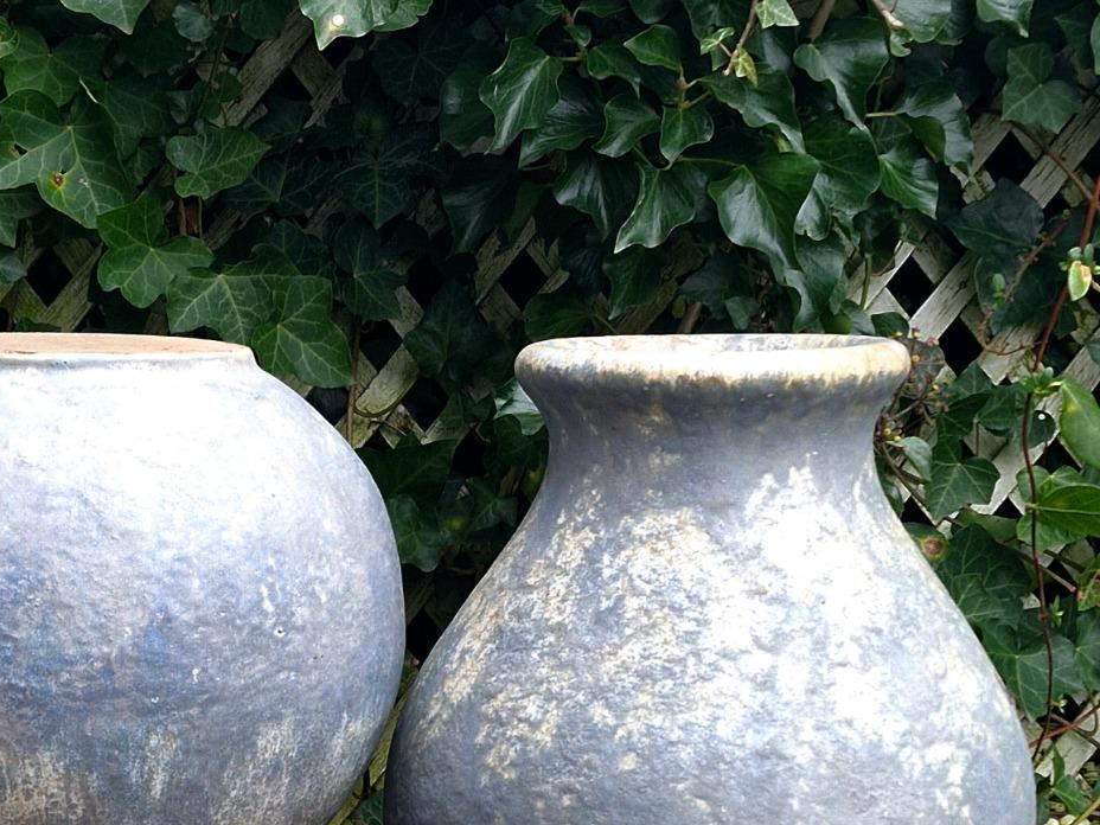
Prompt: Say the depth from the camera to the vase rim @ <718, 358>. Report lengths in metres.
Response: 1.35

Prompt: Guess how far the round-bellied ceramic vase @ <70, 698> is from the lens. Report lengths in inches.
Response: 51

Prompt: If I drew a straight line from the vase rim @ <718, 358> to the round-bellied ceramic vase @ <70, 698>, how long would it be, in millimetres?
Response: 353

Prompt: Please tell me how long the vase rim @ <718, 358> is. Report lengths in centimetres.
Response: 19

